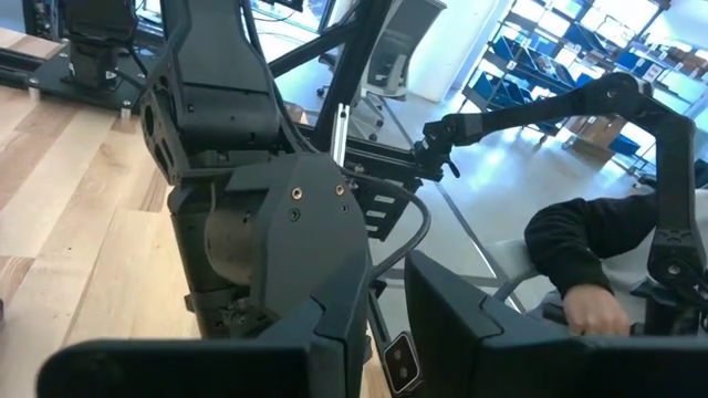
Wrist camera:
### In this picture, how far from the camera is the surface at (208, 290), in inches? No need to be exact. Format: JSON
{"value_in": 8}

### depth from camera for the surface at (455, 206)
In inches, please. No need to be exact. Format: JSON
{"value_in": 101}

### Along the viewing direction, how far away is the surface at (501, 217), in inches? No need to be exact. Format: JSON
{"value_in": 106}

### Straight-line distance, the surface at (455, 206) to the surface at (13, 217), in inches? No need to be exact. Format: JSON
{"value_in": 96}

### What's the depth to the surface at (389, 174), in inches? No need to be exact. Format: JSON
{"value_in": 29}

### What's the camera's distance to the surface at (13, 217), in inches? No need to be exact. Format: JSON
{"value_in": 13}

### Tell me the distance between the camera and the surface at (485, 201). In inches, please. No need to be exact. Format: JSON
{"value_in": 111}

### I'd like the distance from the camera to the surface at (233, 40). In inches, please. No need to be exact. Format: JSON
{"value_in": 8}

